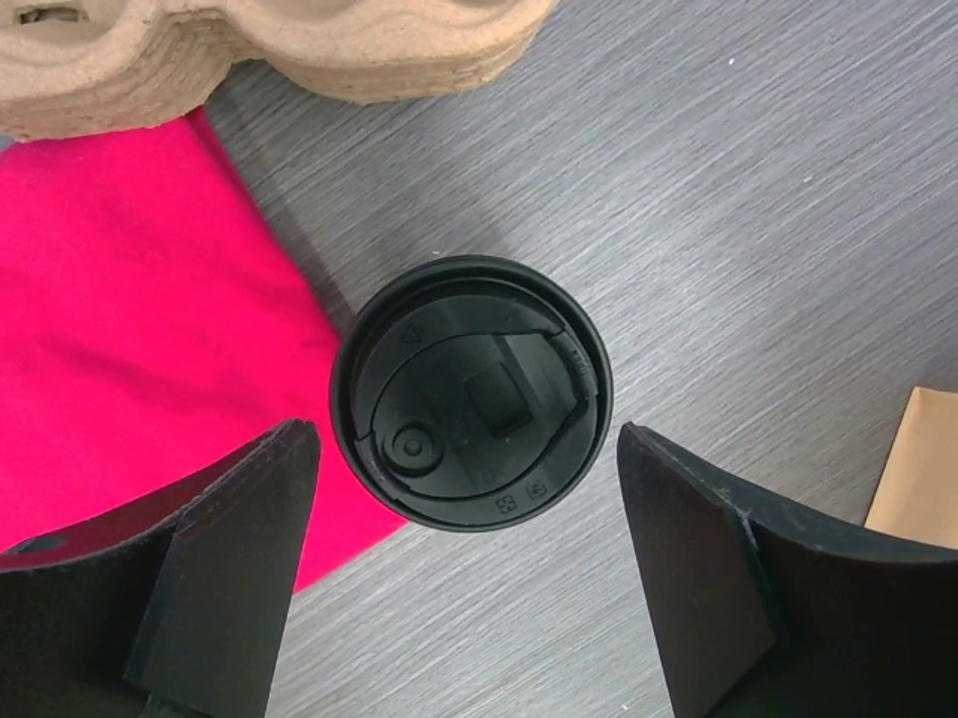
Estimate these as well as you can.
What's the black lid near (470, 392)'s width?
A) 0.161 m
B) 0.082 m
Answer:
B
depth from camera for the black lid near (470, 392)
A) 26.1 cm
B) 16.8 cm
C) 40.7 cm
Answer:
B
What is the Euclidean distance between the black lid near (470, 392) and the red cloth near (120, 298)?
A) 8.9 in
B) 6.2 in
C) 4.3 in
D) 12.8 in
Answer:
B
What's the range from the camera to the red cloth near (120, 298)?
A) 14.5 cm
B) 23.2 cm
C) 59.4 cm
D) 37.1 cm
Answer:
B
